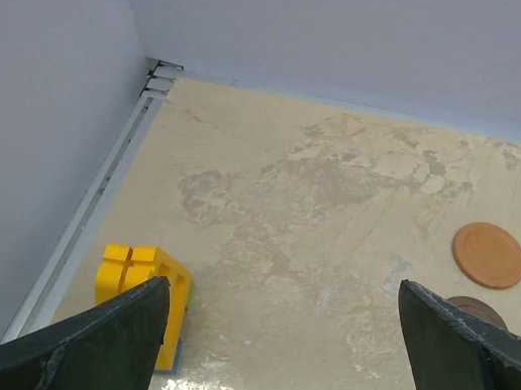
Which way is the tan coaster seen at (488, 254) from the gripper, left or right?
Right
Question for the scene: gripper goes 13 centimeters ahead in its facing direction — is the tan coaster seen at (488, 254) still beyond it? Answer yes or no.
Yes
